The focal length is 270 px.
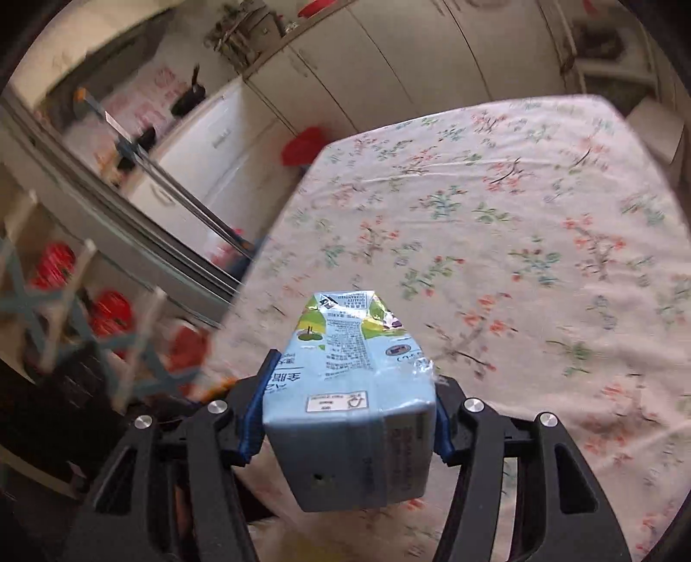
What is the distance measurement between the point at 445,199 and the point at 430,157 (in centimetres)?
8.6

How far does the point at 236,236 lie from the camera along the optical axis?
0.787m

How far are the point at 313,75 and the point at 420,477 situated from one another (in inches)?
58.28

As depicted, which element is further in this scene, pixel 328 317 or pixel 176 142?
pixel 176 142

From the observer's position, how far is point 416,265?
0.694 ft

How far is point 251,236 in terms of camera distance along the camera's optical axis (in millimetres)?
1291

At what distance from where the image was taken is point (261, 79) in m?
1.069

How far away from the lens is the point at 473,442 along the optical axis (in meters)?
0.062

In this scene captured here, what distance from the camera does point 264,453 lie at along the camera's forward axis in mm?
191

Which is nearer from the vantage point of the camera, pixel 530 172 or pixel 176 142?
pixel 530 172

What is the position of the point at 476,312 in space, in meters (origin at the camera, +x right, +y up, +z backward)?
(0.087, -0.015, -0.162)

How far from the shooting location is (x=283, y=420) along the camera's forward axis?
0.235 feet

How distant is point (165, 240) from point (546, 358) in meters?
0.719

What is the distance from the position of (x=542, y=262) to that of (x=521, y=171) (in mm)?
105

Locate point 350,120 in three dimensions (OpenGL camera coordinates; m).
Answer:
(0.028, 0.906, -1.223)

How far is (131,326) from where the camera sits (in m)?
0.374

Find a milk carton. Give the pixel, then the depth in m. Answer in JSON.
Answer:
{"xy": [349, 402], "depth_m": 0.077}
